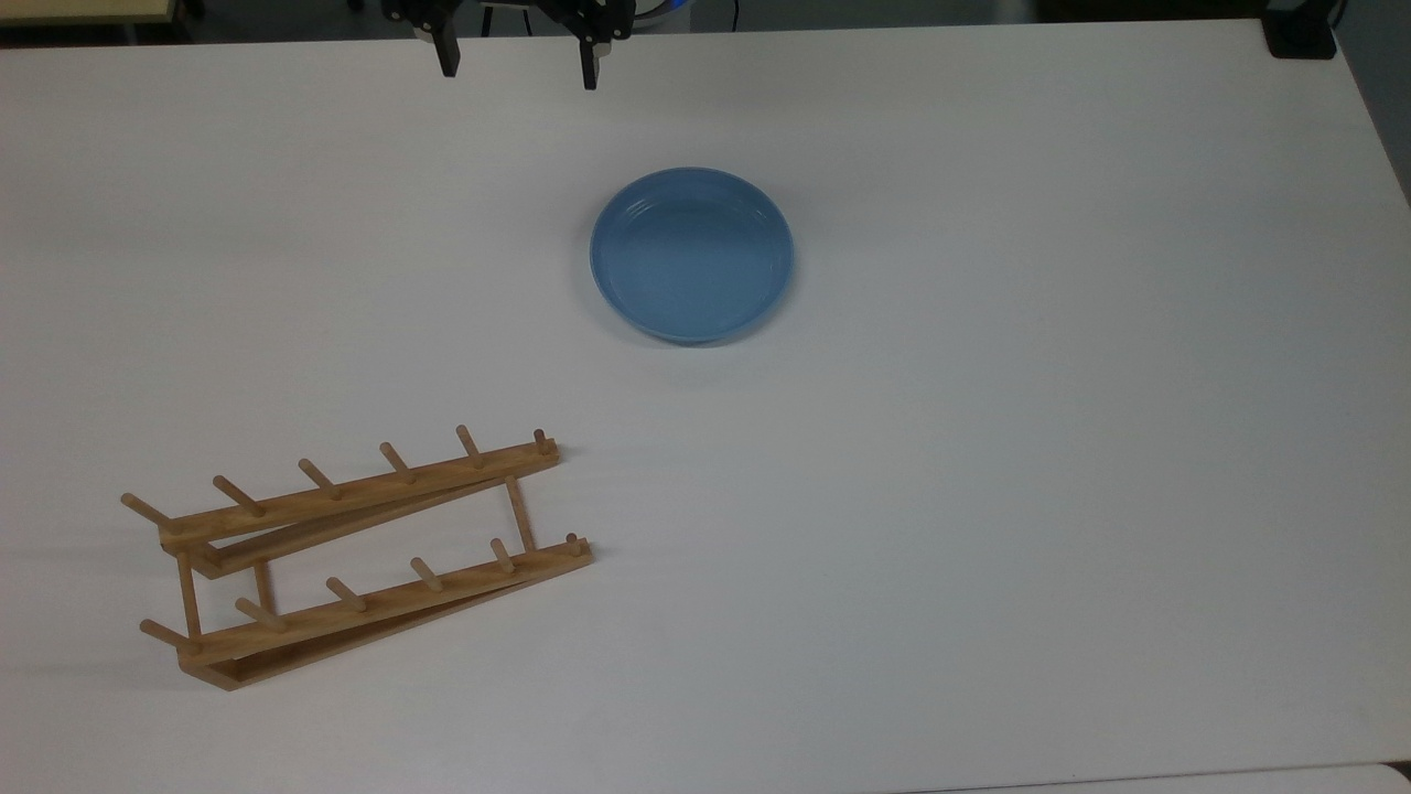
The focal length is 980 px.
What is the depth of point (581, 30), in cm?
60.1
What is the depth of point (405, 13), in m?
0.603
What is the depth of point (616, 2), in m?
0.582
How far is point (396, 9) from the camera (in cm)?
60.0
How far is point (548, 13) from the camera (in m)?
0.587
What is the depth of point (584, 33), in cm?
60.3
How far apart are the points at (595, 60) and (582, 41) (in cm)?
2.0
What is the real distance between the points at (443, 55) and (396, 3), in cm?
4.4
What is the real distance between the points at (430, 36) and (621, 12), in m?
0.129
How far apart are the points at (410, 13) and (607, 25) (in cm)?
12.5
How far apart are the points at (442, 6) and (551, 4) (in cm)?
6.7
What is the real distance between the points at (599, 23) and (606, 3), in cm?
2.1
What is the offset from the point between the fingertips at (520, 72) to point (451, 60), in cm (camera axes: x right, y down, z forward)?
-4.4, -0.5, -1.0
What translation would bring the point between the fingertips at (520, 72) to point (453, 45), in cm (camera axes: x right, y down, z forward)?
-4.2, -1.4, -0.9
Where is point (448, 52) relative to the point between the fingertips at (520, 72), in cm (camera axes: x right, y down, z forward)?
-4.4, -0.7, -1.8
